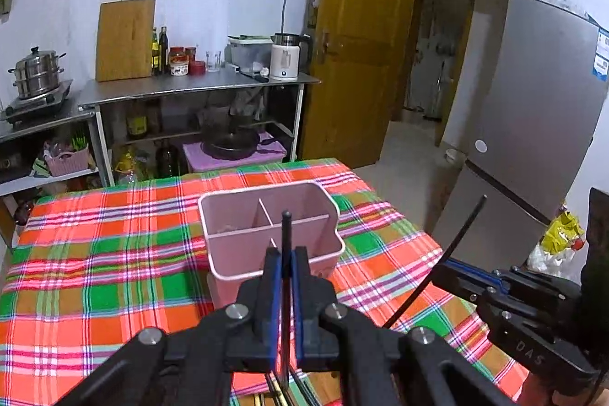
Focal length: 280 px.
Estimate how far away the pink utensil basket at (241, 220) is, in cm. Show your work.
Real span ≈ 14.9 cm
Edge pixels: (207, 251), (336, 227)
Apparent span = √((336 − 207)² + (251 − 227)²) = 131 px
Distance from the camera = focal length × real span ÷ apparent span = 280 × 14.9 ÷ 131 = 31.8 cm
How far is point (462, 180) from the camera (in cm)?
106.3
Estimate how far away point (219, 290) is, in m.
0.269
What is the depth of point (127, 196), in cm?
50.6
